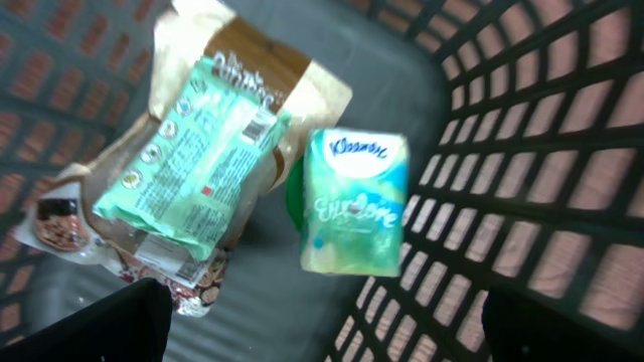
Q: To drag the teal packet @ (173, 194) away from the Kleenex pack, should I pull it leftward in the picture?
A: Yes.
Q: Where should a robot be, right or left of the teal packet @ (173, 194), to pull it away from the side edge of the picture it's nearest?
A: Right.
